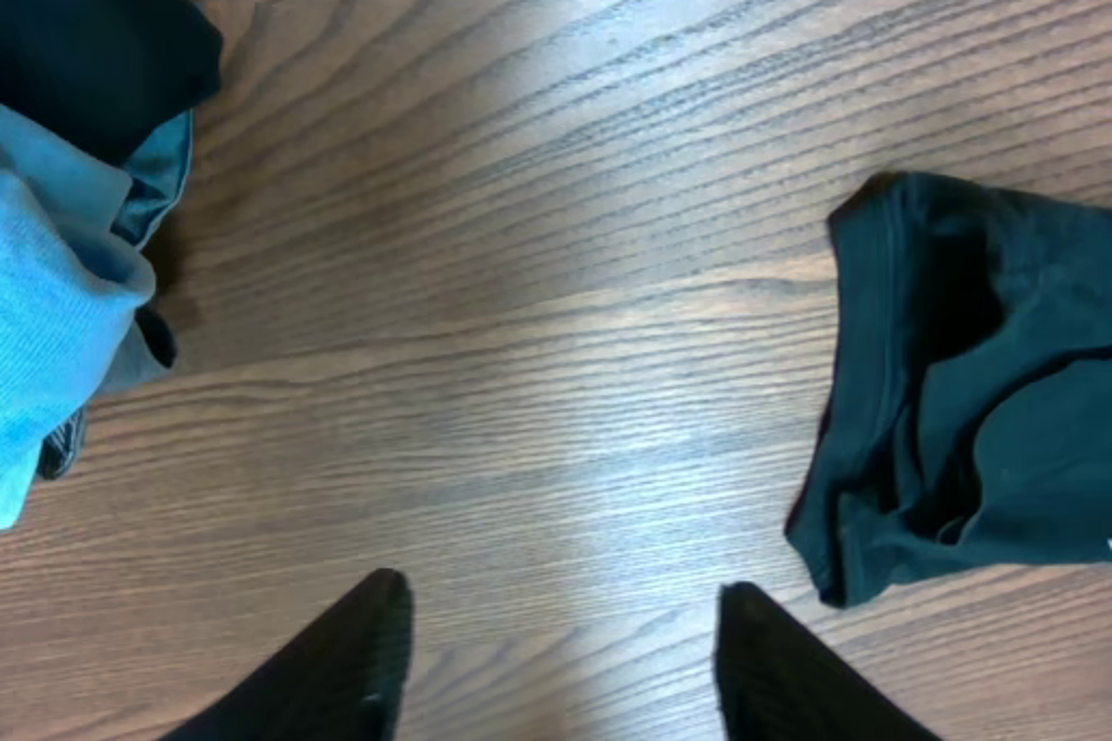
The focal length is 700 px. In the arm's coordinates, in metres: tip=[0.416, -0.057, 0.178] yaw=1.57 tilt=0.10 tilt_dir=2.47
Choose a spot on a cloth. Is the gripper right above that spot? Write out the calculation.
Cloth: pixel (1043, 409)
Spot straight below the gripper: (536, 268)
Gap right in the image ≈ 0.206 m
Gap up in the image ≈ -0.055 m
Image right, in the arm's axes = (cos(yaw), sin(yaw)) = (cos(1.57), sin(1.57)) = (0.001, 1.000)
Image up, in the arm's axes = (-sin(yaw), cos(yaw)) = (-1.000, 0.001)
Move = gap right × image right + gap up × image up = 0.206 × (0.001, 1.000) + (-0.055) × (-1.000, 0.001) = (0.055, 0.206) m
Target = tip + move = (0.416, -0.057) + (0.055, 0.206) = (0.471, 0.149) m
Distance to move = √(0.055² + 0.206²) = 0.213 m
Lined up (within 0.02 m)? 0.213 ≥ 0.02, so no
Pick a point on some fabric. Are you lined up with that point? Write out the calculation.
Fabric: pixel (11, 288)
Spot straight below the gripper: (536, 268)
Gap right in the image ≈ -0.093 m
Gap up in the image ≈ 0.033 m, ignoring height (the point only appears below the landing spot because of the viewpoint)
Image right, in the arm's axes = (cos(yaw), sin(yaw)) = (cos(1.57), sin(1.57)) = (0.001, 1.000)
Image up, in the arm's axes = (-sin(yaw), cos(yaw)) = (-1.000, 0.001)
Move = gap right × image right + gap up × image up = -0.093 × (0.001, 1.000) + 0.033 × (-1.000, 0.001) = (-0.033, -0.093) m
Target = tip + move = (0.416, -0.057) + (-0.033, -0.093) = (0.383, -0.150) m
Distance to move = √((-0.033)² + (-0.093)²) = 0.099 m
Lined up (within 0.02 m)? 0.099 ≥ 0.02, so no
